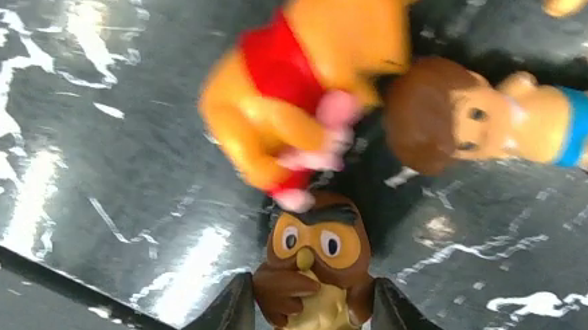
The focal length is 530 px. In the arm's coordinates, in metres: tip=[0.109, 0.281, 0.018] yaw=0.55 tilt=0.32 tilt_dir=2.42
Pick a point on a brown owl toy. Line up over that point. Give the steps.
Brown owl toy: at (316, 256)
Where the gripper would land: (314, 288)
Offset right in the image ≈ 0.002 m
Offset up in the image ≈ 0.018 m
Image right, in the arm's axes = (cos(yaw), sin(yaw)) = (cos(0.55), sin(0.55)) = (0.853, 0.523)
Image up, in the arm's axes = (-sin(yaw), cos(yaw)) = (-0.523, 0.853)
Move = offset right × image right + offset up × image up = 0.002 × (0.853, 0.523) + 0.018 × (-0.523, 0.853) = (-0.008, 0.016) m
Goal = tip + move = (0.109, 0.281) + (-0.008, 0.016) = (0.101, 0.297) m
Length of the move = √((-0.008)² + 0.016²) = 0.018 m
Lined up to begin with (within 0.02 m)? 0.018 < 0.02, so yes
